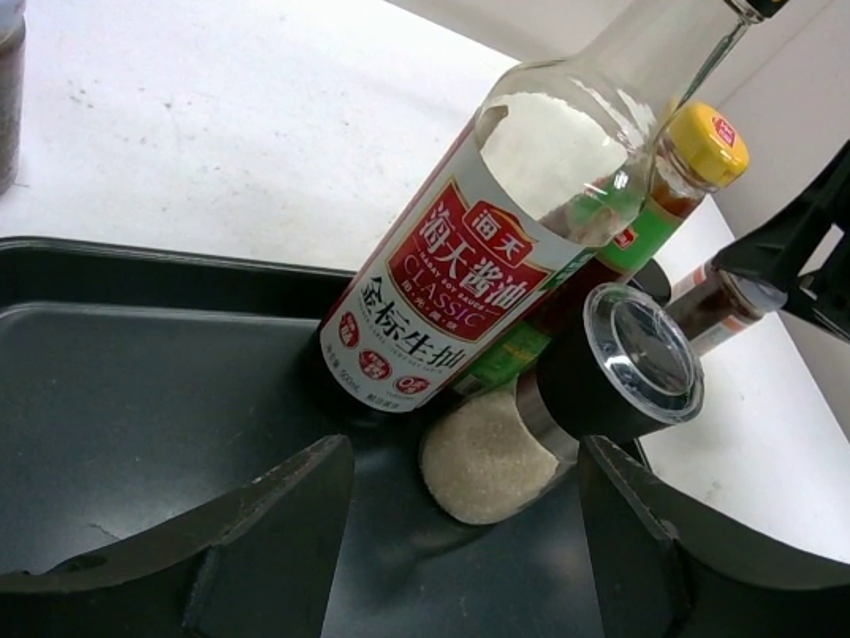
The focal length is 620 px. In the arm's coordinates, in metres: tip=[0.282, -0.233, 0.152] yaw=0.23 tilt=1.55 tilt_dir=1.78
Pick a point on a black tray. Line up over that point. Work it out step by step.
Black tray: at (147, 391)
Spot straight below the gripper: (265, 602)
Gap right in the image: about -0.066 m
Gap up in the image: about 0.073 m
Image right, in the arm's axes = (cos(yaw), sin(yaw)) = (cos(0.23), sin(0.23)) = (0.974, 0.228)
Image up, in the arm's axes = (-sin(yaw), cos(yaw)) = (-0.228, 0.974)
Move = gap right * image right + gap up * image up = -0.066 * (0.974, 0.228) + 0.073 * (-0.228, 0.974) = (-0.081, 0.056) m
New position = tip + move = (0.282, -0.233) + (-0.081, 0.056) = (0.201, -0.177) m
Distance to move = sqrt((-0.081)^2 + 0.056^2) = 0.098 m
Lined up to begin with (within 0.02 m)? 0.098 >= 0.02, so no
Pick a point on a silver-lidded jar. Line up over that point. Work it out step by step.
Silver-lidded jar: at (622, 379)
Spot straight below the gripper: (265, 602)
Gap right in the image: about 0.072 m
Gap up in the image: about 0.057 m
Image right, in the arm's axes = (cos(yaw), sin(yaw)) = (cos(0.23), sin(0.23)) = (0.974, 0.228)
Image up, in the arm's axes = (-sin(yaw), cos(yaw)) = (-0.228, 0.974)
Move = gap right * image right + gap up * image up = 0.072 * (0.974, 0.228) + 0.057 * (-0.228, 0.974) = (0.057, 0.072) m
New position = tip + move = (0.282, -0.233) + (0.057, 0.072) = (0.339, -0.161) m
Distance to move = sqrt(0.057^2 + 0.072^2) = 0.092 m
Lined up to begin with (within 0.02 m)? 0.092 >= 0.02, so no
